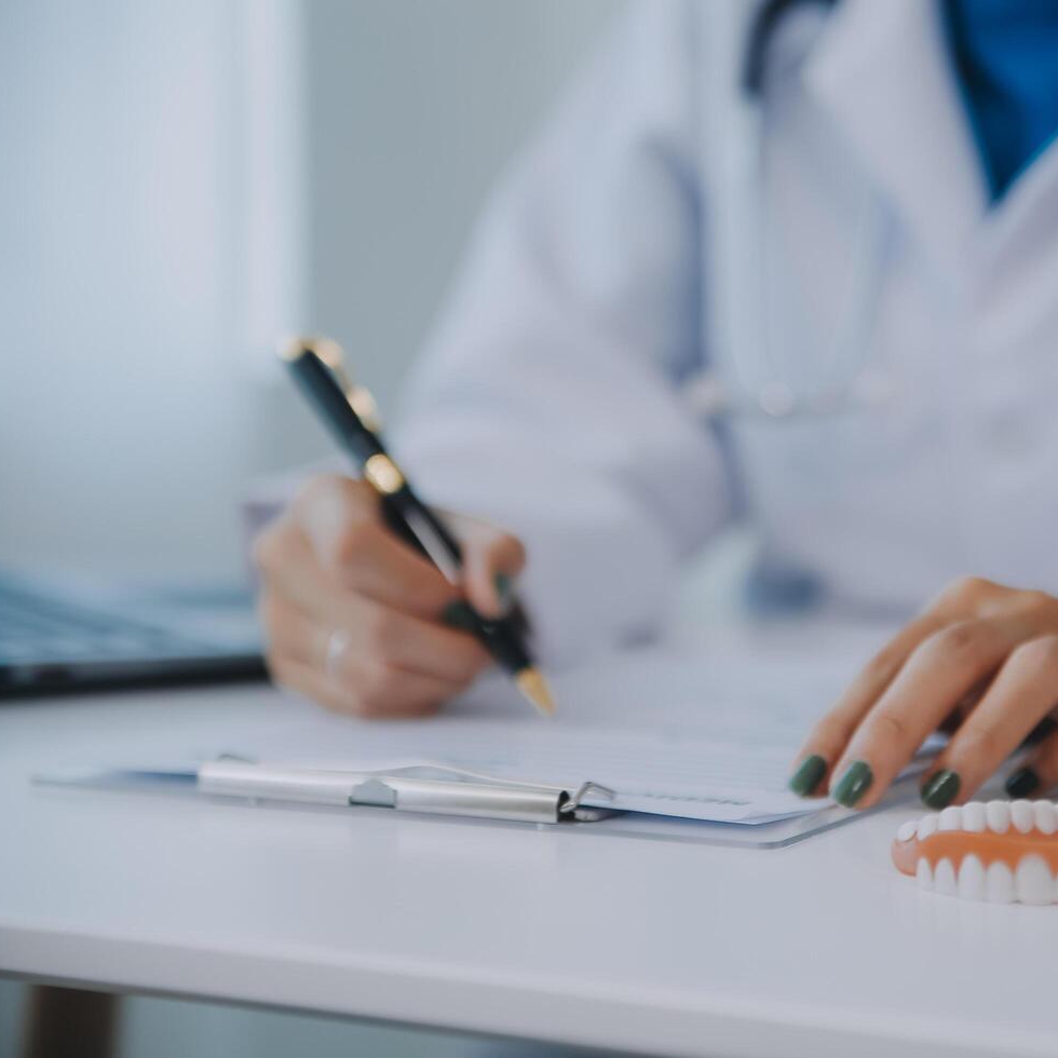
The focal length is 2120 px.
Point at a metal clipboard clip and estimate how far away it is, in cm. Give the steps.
Location: (405, 791)
Opposite edges: (199, 776), (611, 811)
Size in the image = sqrt((611 - 199)**2 + (811 - 776)**2) = 413 px
Real size ~ 9.5 cm
Distance = focal length * real size / size in the image = 2120 * 9.5 / 413 = 48.8 cm
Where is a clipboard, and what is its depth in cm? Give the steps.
Location: (447, 800)
Opposite edges: (40, 774), (910, 800)
Size in the image = sqrt((910 - 40)**2 + (800 - 774)**2) = 870 px
Real size ~ 19.8 cm
Distance = focal length * real size / size in the image = 2120 * 19.8 / 870 = 48.2 cm
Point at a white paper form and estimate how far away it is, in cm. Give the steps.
Location: (616, 735)
Opposite edges: (226, 749), (840, 692)
Size in the image = sqrt((840 - 226)**2 + (749 - 692)**2) = 617 px
Real size ~ 16.6 cm
Distance = focal length * real size / size in the image = 2120 * 16.6 / 617 = 57.0 cm
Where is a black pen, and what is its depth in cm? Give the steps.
Location: (405, 503)
Opposite edges: (294, 338), (552, 713)
Size in the image = sqrt((552 - 294)**2 + (713 - 338)**2) = 455 px
Real size ~ 13.6 cm
Distance = focal length * real size / size in the image = 2120 * 13.6 / 455 = 63.4 cm
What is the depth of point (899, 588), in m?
0.836
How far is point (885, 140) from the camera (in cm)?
78.9
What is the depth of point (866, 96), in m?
0.793
